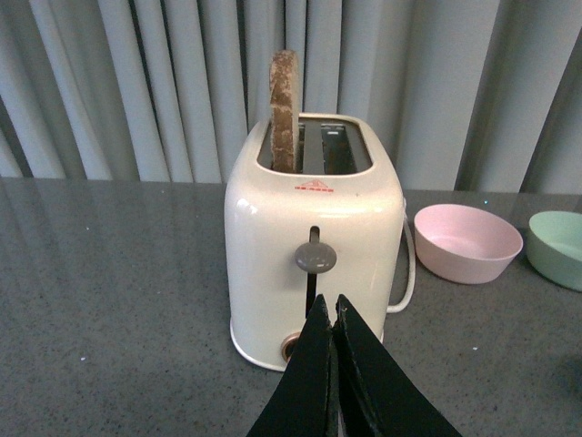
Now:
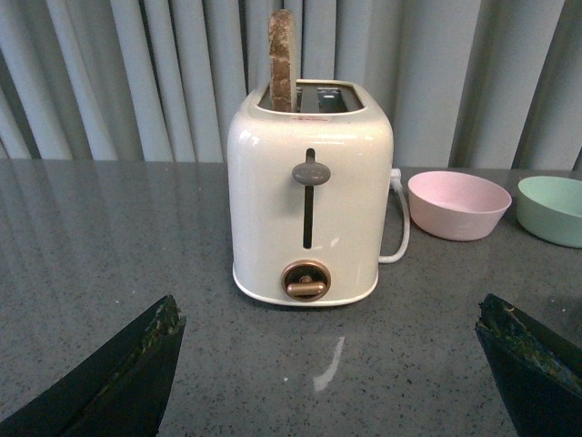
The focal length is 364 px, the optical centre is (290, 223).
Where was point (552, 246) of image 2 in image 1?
[564, 290]
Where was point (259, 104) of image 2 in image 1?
[259, 155]
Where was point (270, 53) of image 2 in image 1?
[271, 102]
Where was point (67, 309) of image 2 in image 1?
[55, 369]
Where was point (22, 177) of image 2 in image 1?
[12, 200]
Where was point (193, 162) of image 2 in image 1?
[190, 183]
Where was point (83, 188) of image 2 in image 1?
[75, 215]
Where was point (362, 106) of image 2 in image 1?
[369, 159]
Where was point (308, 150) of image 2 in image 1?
[312, 227]
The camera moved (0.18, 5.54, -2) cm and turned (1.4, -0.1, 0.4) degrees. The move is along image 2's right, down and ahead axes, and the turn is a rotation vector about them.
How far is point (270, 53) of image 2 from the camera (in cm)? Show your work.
Match in image 1: (271, 102)
Lens distortion: small
With the camera's turn undone = (271, 102) rotated by (-1.4, 0.1, -0.4) degrees = (271, 112)
Shift in y = 112 − 53 = 59 px
Pixels from centre = 112 − 223 = -111 px
Depth = (focal length × move down − pixels from centre × move ahead) ÷ shift = (364 × 5.54 − (-111) × (-2)) ÷ 59 = (2016.56 − 222) ÷ 59 = 1794.56 ÷ 59 = 30.4 cm
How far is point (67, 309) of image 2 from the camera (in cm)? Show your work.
Match in image 1: (55, 369)
Lens distortion: small
With the camera's turn undone = (55, 369) rotated by (-1.4, 0.1, -0.4) degrees = (55, 381)
Shift in y = 381 − 309 = 72 px
Pixels from centre = 381 − 223 = 158 px
Depth = (focal length × move down − pixels from centre × move ahead) ÷ shift = (364 × 5.54 − 158 × (-2)) ÷ 72 = (2016.56 − (-316)) ÷ 72 = 2332.56 ÷ 72 = 32.4 cm
